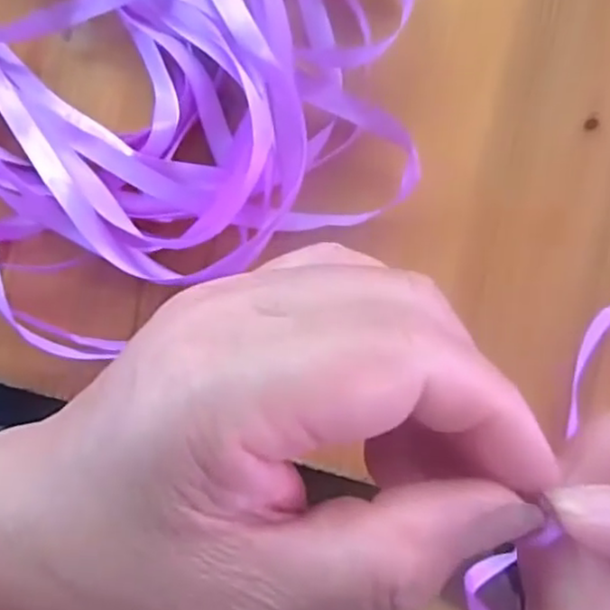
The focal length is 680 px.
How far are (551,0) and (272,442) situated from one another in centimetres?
23.3

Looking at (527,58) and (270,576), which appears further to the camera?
(527,58)

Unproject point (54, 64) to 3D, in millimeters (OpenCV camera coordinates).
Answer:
(-107, -103, 273)

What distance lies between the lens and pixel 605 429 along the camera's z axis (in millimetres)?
145

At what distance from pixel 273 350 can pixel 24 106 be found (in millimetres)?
198

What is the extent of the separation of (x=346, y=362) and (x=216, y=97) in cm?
17.7

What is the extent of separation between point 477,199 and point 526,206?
0.71 inches

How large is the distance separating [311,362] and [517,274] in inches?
6.83

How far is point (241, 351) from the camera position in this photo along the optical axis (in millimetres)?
119

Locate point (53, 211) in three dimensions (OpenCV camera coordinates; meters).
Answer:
(-0.098, -0.036, 0.251)

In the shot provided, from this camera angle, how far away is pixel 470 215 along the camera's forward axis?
0.271 meters

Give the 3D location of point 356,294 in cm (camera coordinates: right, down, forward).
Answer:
(0.9, -0.2, 13.2)

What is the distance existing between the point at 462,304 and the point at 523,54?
100 mm

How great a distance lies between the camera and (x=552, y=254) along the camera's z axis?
0.271 meters

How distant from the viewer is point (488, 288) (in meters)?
0.270

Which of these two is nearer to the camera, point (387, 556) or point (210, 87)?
point (387, 556)

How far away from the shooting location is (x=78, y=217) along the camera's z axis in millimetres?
246

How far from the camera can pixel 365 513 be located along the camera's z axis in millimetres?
129

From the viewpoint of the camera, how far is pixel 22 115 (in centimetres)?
25.8

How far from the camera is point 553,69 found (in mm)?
272

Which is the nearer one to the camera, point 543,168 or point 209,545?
point 209,545
